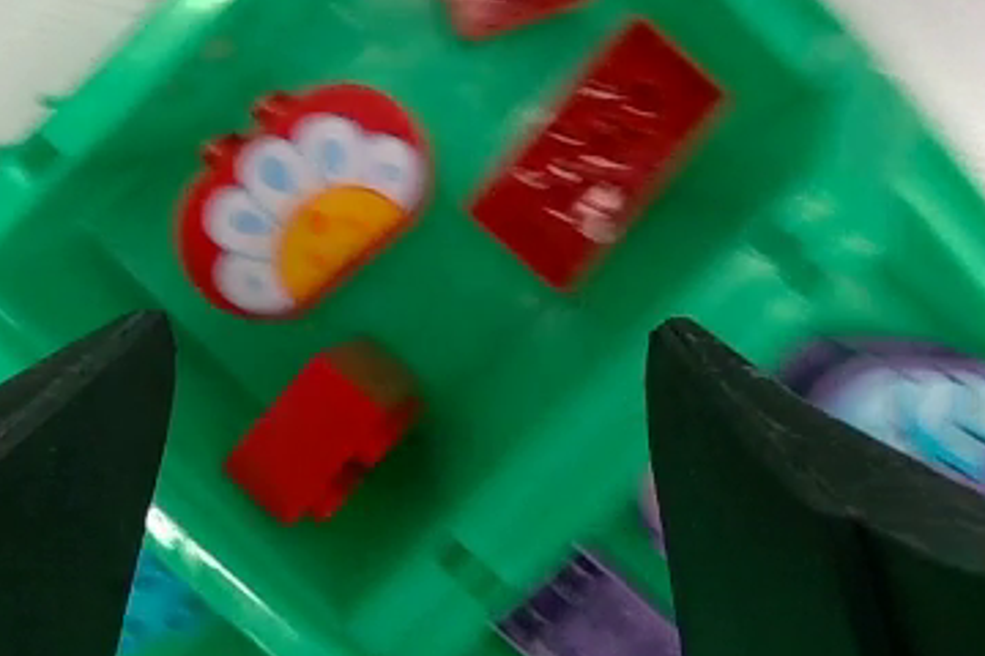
The purple lego seen at (589, 630) lies at roughly 27.1 cm from the camera.
The camera's distance to the red lego seen at (581, 179) comes out to 25.3 cm.
Physically, the red lego seen at (581, 179) is about 6.2 cm in length.
The real width of the red lego seen at (581, 179) is roughly 3.0 cm.
